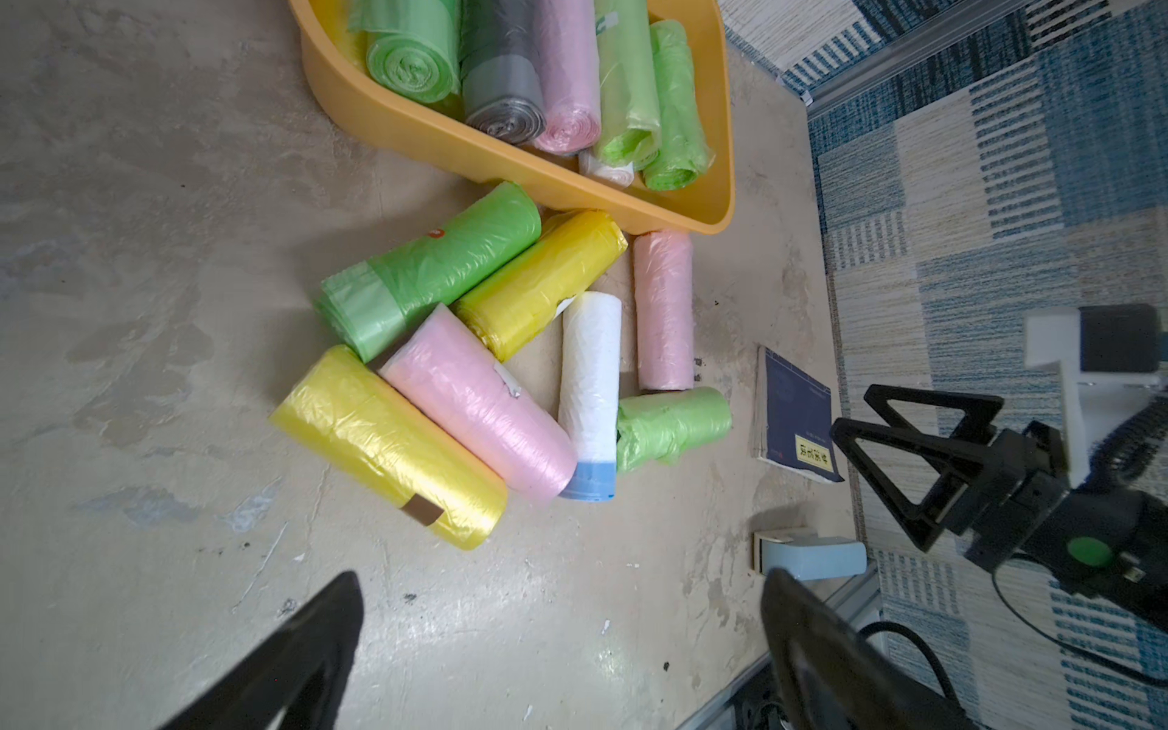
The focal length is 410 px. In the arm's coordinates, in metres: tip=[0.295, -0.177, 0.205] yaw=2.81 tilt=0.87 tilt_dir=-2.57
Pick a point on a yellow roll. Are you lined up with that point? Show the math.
Yellow roll: pixel (385, 441)
Where the gripper would land, going straight down: (395, 501)
Gap right in the image ≈ -0.009 m
Gap up in the image ≈ 0.029 m
Image right, in the arm's axes = (cos(yaw), sin(yaw)) = (cos(2.81), sin(2.81)) = (-0.946, 0.326)
Image up, in the arm's axes = (-sin(yaw), cos(yaw)) = (-0.326, -0.946)
Move = gap right × image right + gap up × image up = -0.009 × (-0.946, 0.326) + 0.029 × (-0.326, -0.946) = (-0.001, -0.030) m
Target = tip + move = (0.295, -0.177) + (-0.001, -0.030) = (0.294, -0.207) m
Distance to move = √((-0.001)² + (-0.030)²) = 0.030 m
Lined up (within 0.02 m)? 0.030 ≥ 0.02, so no
